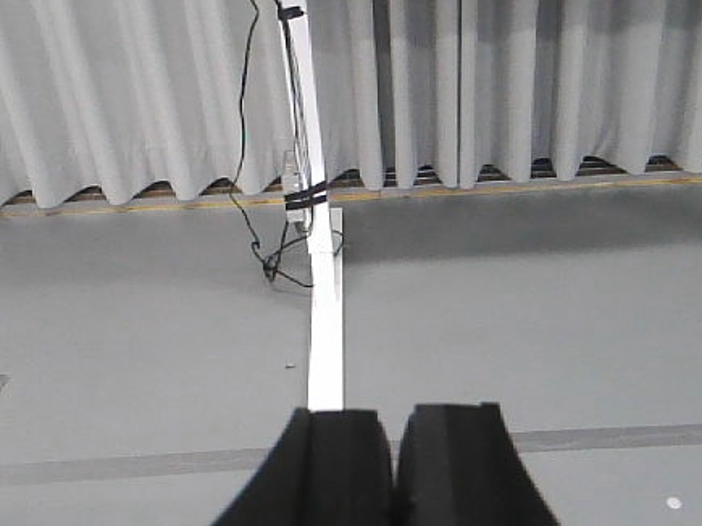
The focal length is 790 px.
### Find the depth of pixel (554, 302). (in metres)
Pixel (554, 302) has a depth from the camera of 1.56 m.

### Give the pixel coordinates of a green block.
No green block in view, so I can't say.

